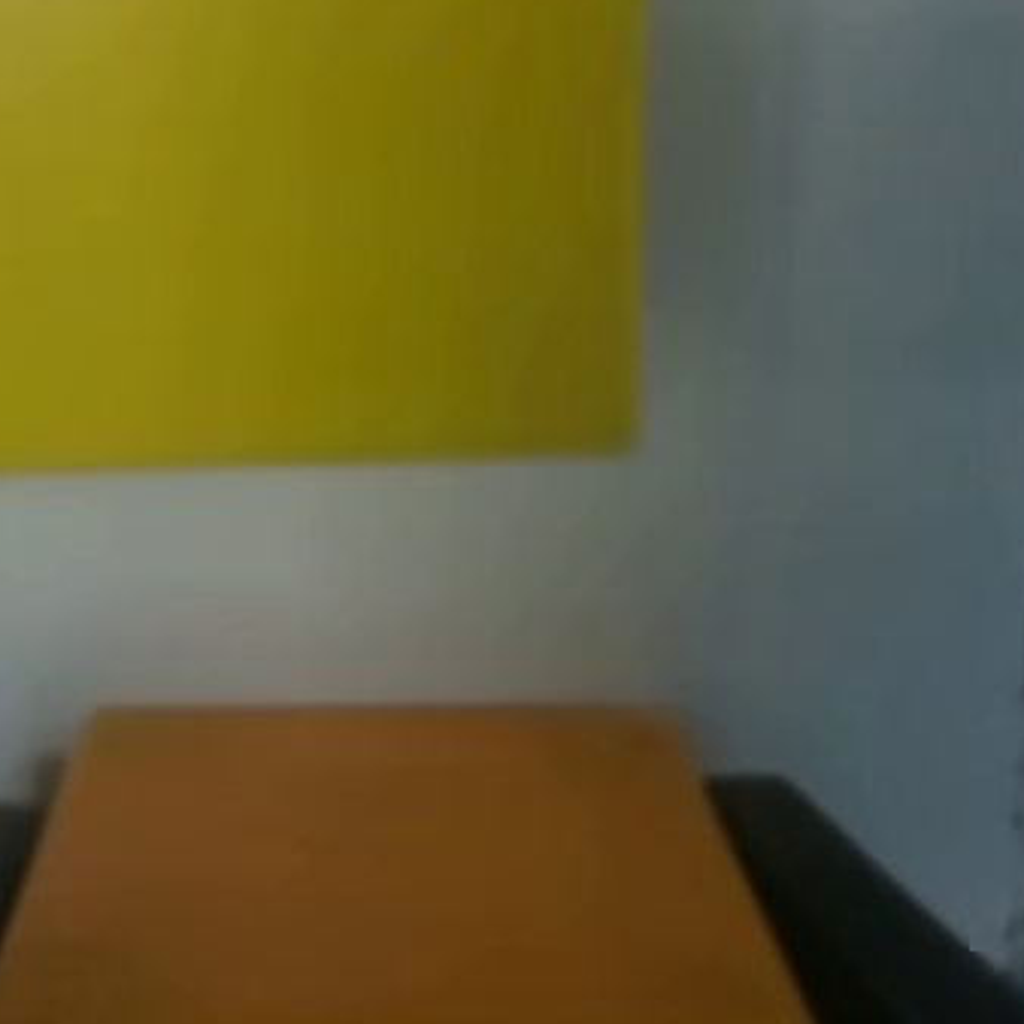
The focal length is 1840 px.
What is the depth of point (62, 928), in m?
0.10
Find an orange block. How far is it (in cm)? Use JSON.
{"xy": [307, 925], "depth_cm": 10.1}
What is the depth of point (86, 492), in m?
0.12
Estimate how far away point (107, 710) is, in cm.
12.1
